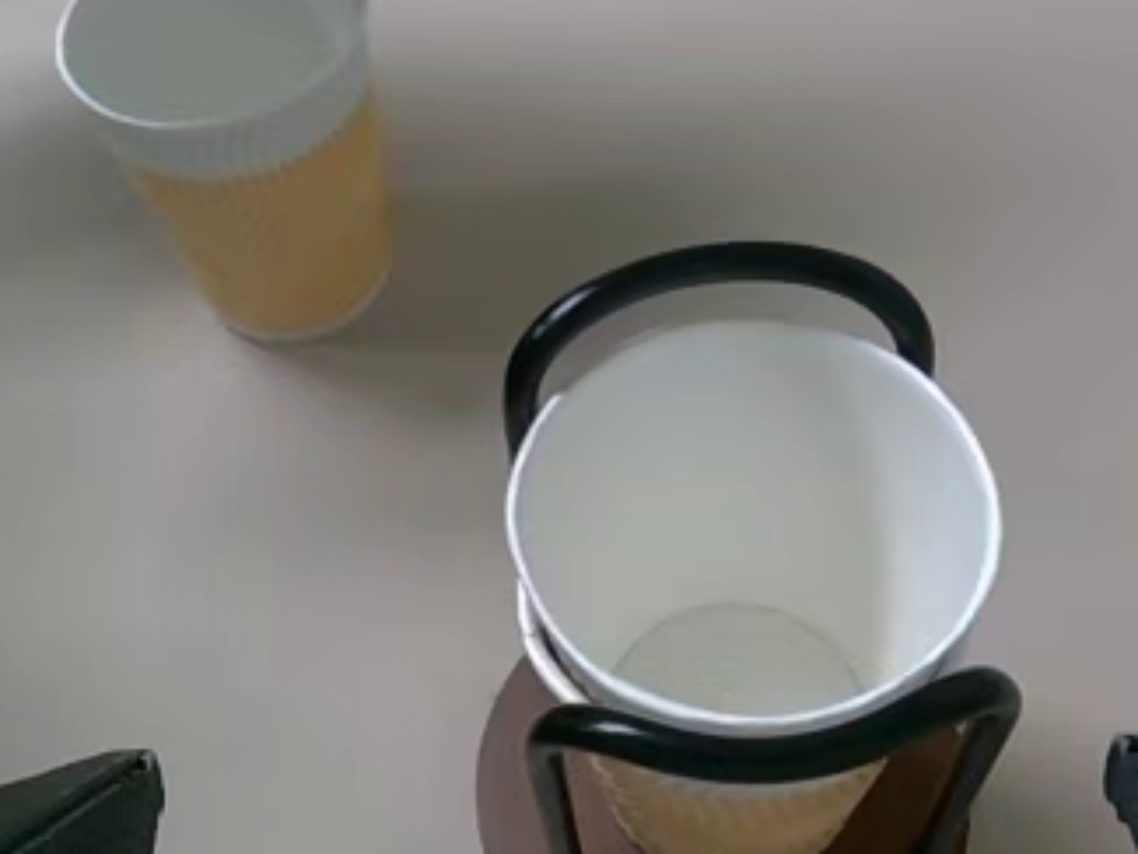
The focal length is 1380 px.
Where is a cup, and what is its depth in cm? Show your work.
Location: (211, 47)
Endpoints: (145, 198), (367, 51)
Apparent size = √((367 - 145)² + (198 - 51)²) = 266 px
Physical size ≈ 6.6 cm
Distance = focal length × physical size / apparent size = 1380 × 6.6 / 266 = 34.2 cm
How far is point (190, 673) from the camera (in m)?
0.341
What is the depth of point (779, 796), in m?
0.224
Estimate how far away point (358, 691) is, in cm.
33.3
